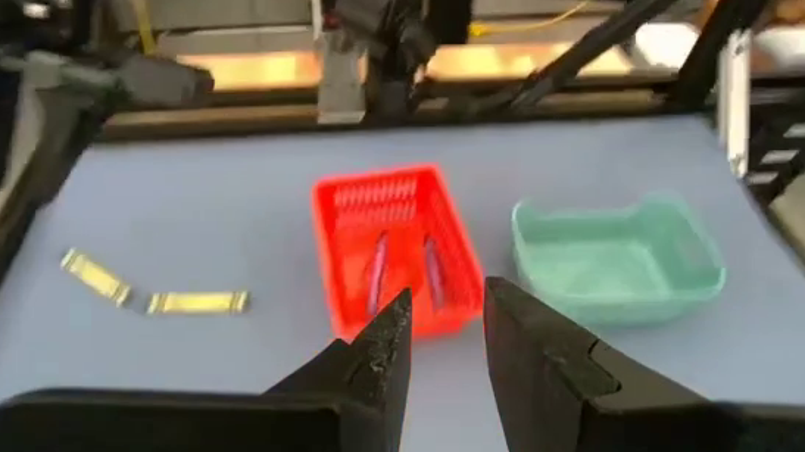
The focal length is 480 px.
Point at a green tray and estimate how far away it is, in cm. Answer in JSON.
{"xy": [617, 262], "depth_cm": 43.1}
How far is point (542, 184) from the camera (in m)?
0.49
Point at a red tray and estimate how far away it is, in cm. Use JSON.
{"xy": [396, 249], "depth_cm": 43.7}
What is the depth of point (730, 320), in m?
0.40
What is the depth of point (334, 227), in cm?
44.1
